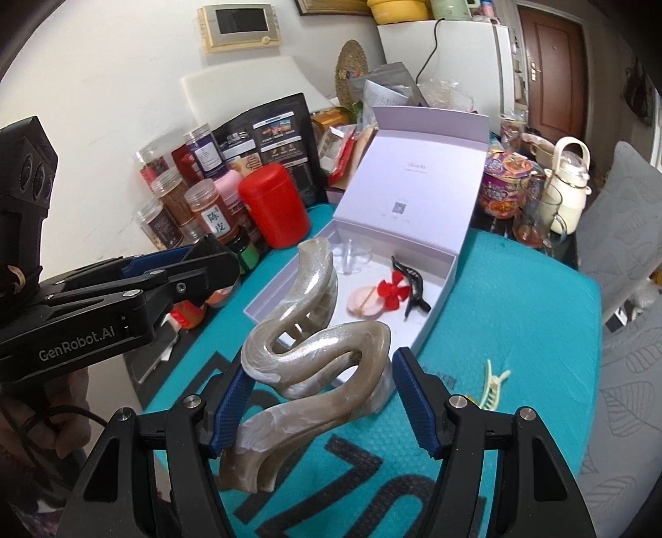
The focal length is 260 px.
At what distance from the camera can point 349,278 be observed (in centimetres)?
40.9

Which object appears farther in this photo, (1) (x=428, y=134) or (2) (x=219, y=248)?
(1) (x=428, y=134)

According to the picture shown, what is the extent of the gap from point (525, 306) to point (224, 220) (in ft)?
1.667

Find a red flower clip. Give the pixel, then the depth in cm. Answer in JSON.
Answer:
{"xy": [388, 292], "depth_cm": 34.3}

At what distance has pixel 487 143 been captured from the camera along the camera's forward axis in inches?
12.58

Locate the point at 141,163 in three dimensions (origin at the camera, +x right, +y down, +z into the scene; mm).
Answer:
(-371, -240, 373)

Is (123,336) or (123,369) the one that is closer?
(123,336)

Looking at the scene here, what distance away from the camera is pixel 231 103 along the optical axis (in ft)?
1.534

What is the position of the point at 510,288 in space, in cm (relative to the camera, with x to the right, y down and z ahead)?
(27.5, 0.9, 30.7)

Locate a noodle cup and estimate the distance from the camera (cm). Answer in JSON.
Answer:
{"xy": [503, 182], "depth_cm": 34.9}

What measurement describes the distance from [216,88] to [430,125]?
1.580ft

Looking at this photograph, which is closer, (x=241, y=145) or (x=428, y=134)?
(x=428, y=134)

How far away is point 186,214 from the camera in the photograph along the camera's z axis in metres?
0.407

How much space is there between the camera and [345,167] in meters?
0.469

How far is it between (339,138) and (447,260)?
347 millimetres

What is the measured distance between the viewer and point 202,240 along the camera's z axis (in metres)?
0.135

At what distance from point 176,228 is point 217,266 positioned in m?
0.373

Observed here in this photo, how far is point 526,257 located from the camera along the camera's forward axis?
32.0cm

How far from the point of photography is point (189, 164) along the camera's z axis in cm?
46.5
